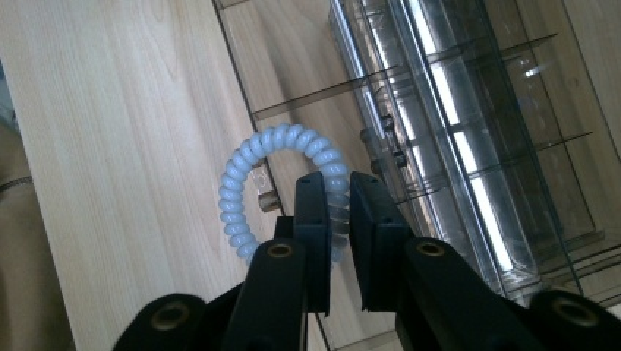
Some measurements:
Operator: Say the depth of the surface at column 144, row 221.
Robot: ~24.7 cm.
Operator: does the surface at column 38, row 89 exceed 15 cm in distance from the camera
Robot: Yes.
Operator: what is distance between the surface at column 169, row 225 and the surface at column 90, row 297
Robot: ~8.0 cm.
Operator: What's the range from the camera to the surface at column 85, row 247?
Robot: ~24.4 cm.
Operator: Please tell me the depth of the surface at column 169, row 225 as seen from the camera.
Robot: ~24.8 cm.
Operator: Camera distance of the surface at column 220, row 258?
Robot: ~25.0 cm.
